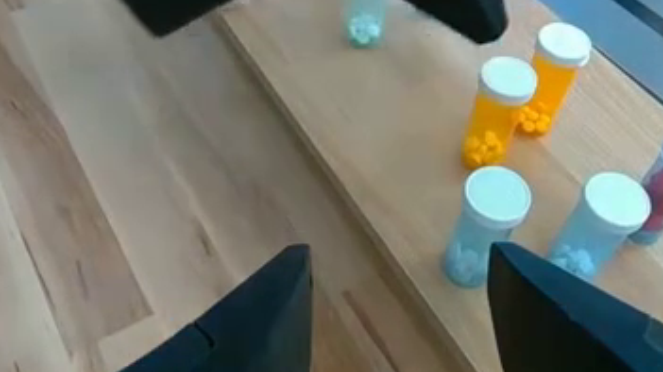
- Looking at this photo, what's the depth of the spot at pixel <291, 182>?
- about 14.8 in
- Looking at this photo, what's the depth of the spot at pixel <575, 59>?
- about 11.5 in
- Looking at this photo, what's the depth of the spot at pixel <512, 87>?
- about 10.8 in
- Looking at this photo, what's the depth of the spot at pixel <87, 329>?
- about 12.4 in
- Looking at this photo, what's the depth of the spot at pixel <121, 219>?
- about 13.9 in
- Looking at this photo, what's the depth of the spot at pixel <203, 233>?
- about 13.8 in
